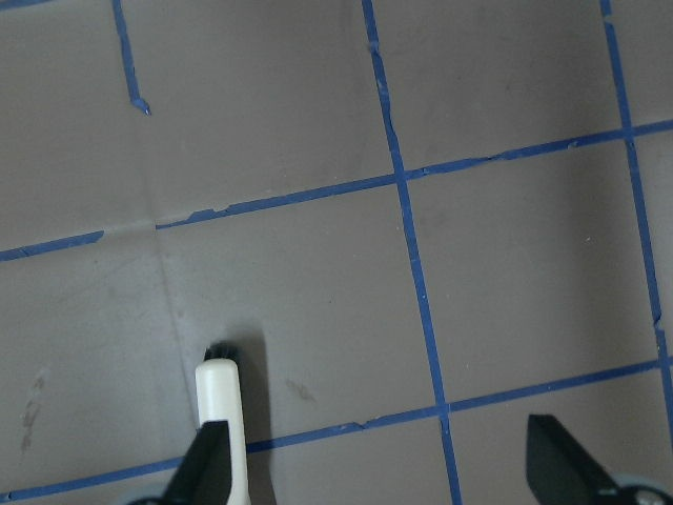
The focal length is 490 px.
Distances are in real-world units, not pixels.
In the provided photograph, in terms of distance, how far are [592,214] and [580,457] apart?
43.4cm

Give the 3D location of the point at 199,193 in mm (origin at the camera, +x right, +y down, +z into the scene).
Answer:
(-143, -56, 483)

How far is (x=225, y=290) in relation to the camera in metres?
0.488

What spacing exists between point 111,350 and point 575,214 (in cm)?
49.0

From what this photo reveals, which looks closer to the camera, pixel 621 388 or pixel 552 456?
pixel 552 456

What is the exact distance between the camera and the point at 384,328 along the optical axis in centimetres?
49.4

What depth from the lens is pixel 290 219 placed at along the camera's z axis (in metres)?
0.487

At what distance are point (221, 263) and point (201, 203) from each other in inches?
2.47

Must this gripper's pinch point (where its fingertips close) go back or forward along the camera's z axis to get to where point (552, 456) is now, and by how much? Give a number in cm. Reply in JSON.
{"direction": "back", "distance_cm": 3.2}

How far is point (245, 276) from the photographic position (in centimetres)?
48.8

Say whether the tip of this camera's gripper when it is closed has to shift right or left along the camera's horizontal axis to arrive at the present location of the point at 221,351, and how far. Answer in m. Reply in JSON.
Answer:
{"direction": "left", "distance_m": 0.133}

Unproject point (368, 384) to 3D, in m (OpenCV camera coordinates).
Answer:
(0.026, 0.138, 0.495)

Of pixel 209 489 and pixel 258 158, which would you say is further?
pixel 258 158

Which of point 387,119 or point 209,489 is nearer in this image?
point 209,489

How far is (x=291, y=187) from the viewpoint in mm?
486

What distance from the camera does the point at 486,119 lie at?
1.603 ft

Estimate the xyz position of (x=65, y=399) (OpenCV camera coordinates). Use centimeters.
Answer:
(-28.0, 15.2, 48.9)

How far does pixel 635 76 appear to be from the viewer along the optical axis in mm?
491

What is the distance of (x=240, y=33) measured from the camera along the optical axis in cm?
47.8

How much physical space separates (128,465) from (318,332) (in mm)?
235

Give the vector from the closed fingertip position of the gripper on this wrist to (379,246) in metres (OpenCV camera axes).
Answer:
(0.026, -0.063, 0.331)

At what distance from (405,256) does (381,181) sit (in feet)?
0.260

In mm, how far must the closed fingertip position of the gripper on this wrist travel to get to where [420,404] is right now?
359

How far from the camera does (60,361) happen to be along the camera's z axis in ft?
1.600

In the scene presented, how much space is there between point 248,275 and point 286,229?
0.059 meters
